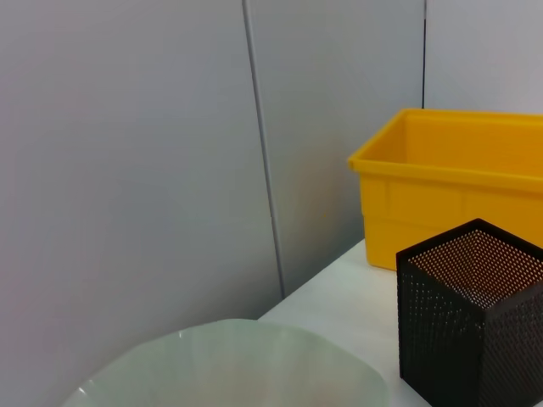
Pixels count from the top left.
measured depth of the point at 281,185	20 inches
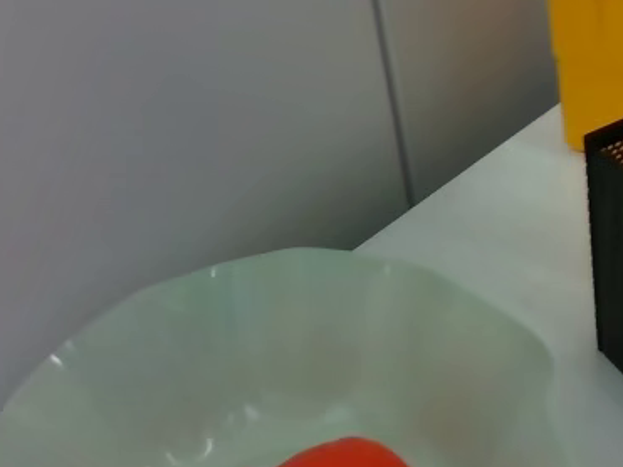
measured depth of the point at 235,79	18 inches
